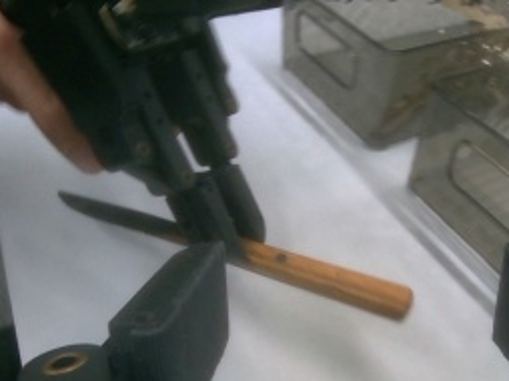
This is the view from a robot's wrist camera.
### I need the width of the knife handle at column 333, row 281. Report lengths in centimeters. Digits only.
1.5

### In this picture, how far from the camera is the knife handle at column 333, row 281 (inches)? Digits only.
7.6

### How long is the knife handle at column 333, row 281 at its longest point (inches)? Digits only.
3.1

